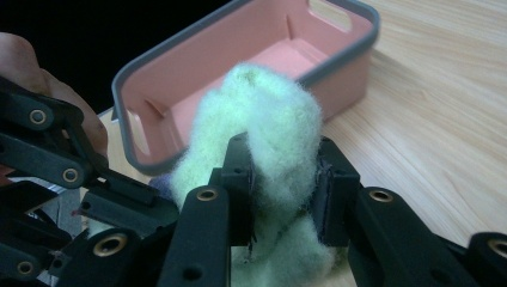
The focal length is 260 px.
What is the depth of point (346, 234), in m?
0.08
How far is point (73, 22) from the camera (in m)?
0.48
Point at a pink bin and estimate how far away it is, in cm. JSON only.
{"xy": [272, 32], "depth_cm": 38.7}
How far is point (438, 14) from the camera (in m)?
0.33
